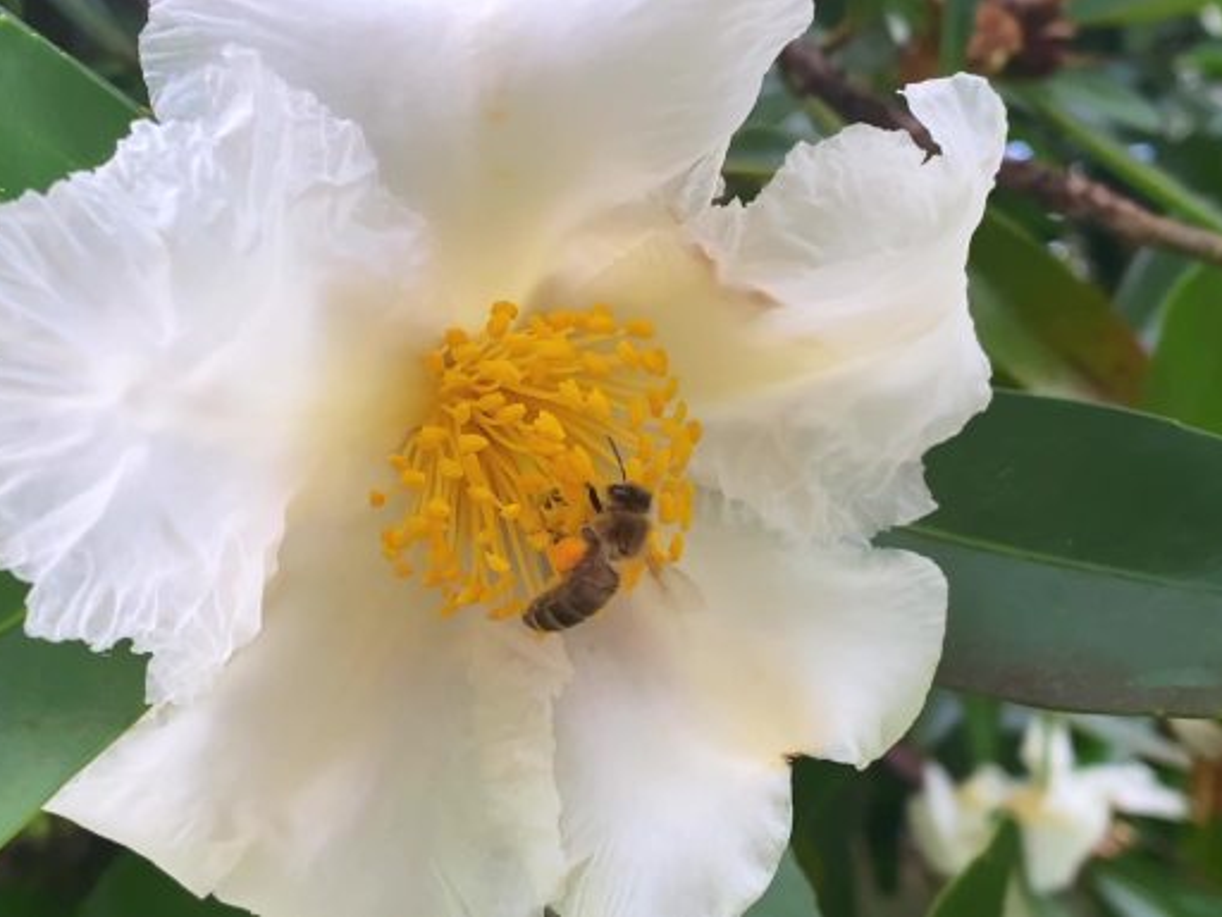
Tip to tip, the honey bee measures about 0.014 metres.
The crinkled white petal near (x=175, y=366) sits 0.186 metres from the camera.
